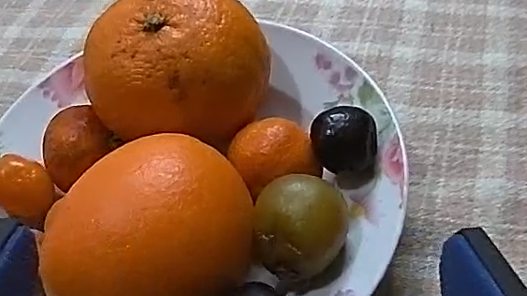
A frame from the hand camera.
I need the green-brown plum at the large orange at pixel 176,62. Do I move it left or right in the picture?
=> Left
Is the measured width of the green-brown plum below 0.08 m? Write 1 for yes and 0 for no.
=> 1
